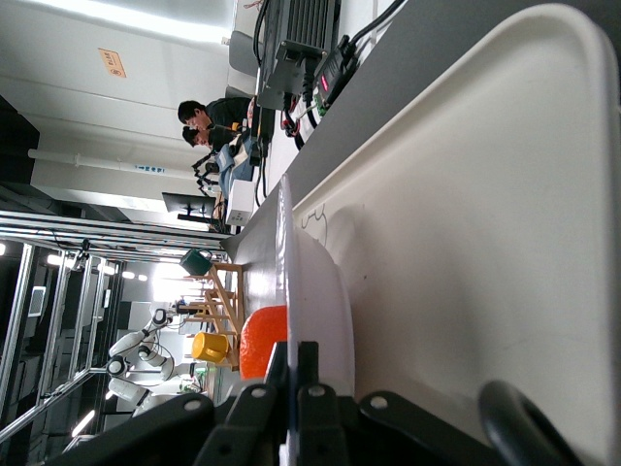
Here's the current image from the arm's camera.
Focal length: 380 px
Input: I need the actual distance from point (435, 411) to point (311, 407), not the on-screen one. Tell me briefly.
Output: Close to 71mm.
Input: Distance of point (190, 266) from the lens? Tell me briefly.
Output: Maybe 1068mm.
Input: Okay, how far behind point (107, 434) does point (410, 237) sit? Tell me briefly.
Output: Something like 89mm.
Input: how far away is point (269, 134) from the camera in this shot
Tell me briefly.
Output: Approximately 879mm.
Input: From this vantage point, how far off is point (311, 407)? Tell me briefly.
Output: Estimated at 110mm.
